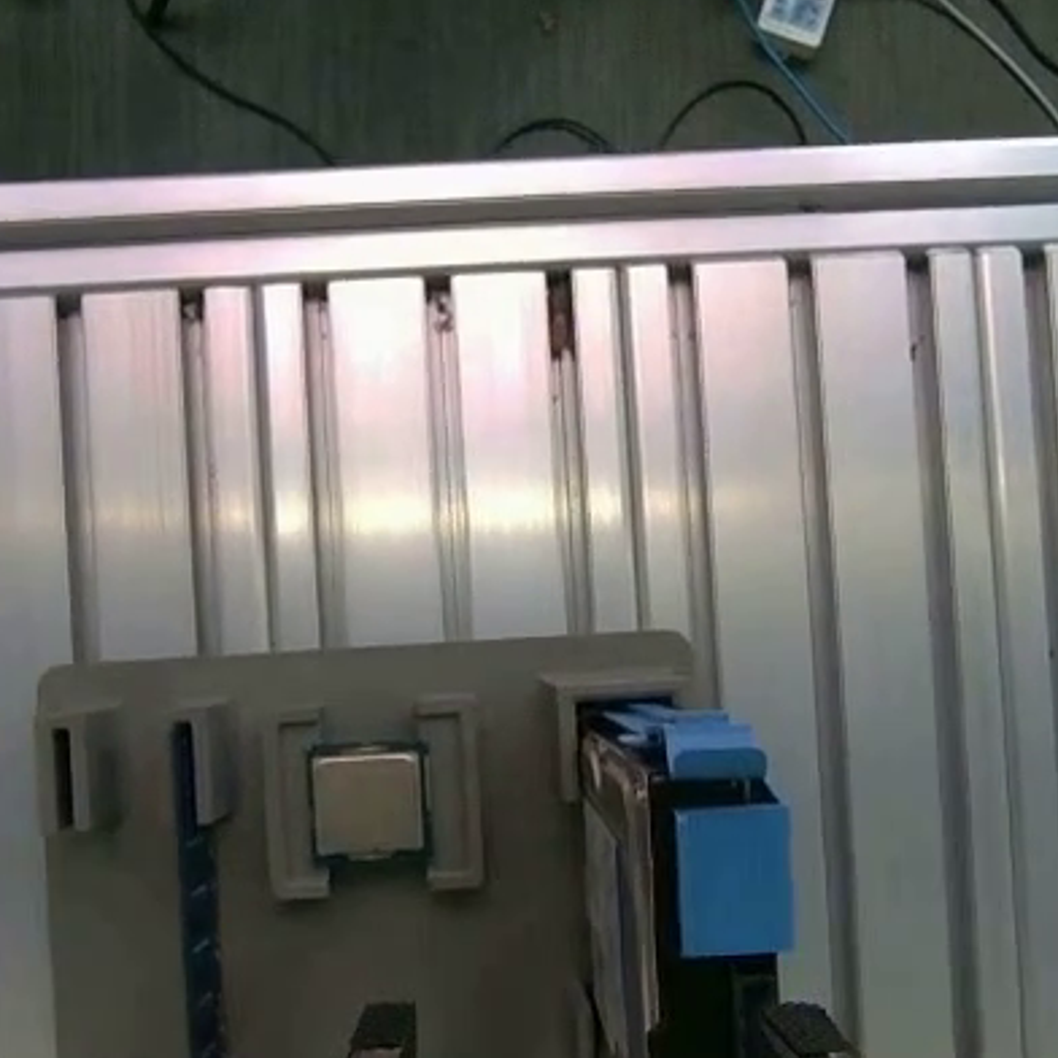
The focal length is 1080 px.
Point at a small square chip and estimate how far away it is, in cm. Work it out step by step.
Location: (368, 802)
Edges: (367, 746), (367, 859)
Apparent size = 859 − 746 = 113 px
Physical size ≈ 3.4 cm
Distance = focal length × physical size / apparent size = 1080 × 3.4 / 113 = 32.5 cm
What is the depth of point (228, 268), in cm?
34.8
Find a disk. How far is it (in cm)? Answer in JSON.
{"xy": [684, 848], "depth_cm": 18.7}
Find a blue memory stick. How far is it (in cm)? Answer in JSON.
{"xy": [192, 894], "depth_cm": 31.7}
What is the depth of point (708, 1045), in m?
0.192
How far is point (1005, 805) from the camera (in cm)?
35.3
